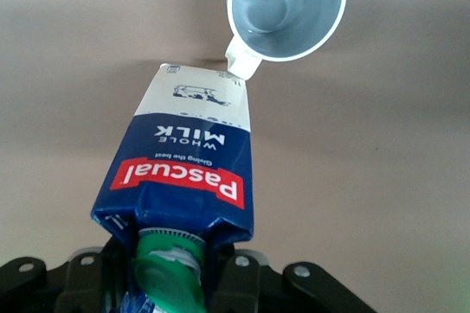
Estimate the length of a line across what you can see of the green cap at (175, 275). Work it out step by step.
True span ≈ 2.6 cm
Endpoints: (135, 278), (200, 274)
Apparent span = √((200 − 135)² + (278 − 274)²) = 65 px
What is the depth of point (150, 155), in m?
0.156
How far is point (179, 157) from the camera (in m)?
0.156
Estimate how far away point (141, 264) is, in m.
0.126
